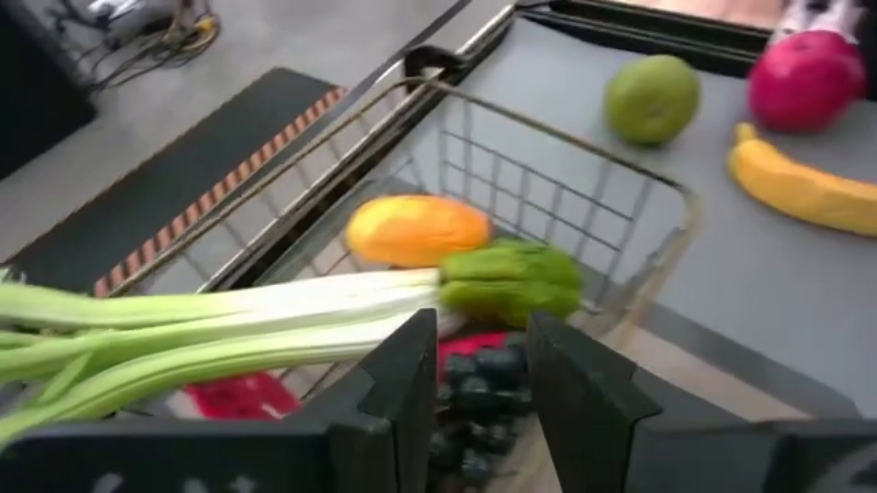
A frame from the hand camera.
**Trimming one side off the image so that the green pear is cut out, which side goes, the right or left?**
right

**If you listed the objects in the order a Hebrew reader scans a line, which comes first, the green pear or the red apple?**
the red apple

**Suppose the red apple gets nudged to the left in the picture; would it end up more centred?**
yes

